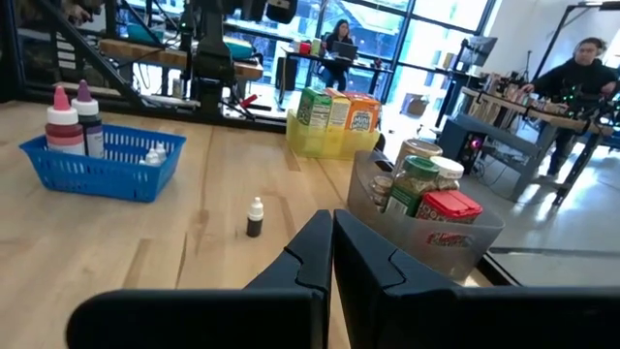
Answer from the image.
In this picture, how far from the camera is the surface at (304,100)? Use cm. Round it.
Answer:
64
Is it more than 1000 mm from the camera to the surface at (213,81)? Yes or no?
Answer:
no
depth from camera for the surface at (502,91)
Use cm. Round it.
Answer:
331
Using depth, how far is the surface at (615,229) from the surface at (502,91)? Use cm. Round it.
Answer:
164
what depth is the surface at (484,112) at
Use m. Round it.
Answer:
3.63
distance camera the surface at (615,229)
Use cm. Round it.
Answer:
288
